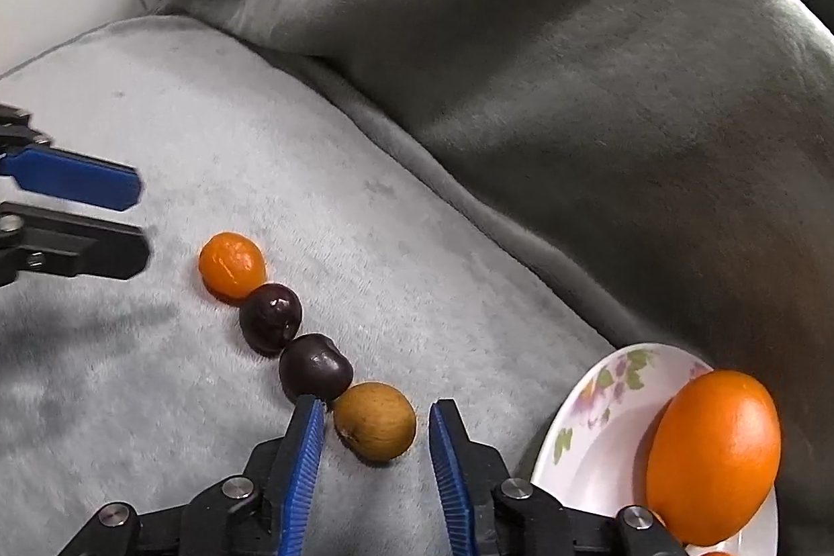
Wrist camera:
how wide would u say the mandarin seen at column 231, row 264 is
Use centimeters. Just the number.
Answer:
2.6
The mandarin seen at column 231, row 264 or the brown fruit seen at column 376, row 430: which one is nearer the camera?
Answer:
brown fruit
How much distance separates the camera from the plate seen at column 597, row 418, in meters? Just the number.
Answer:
0.140
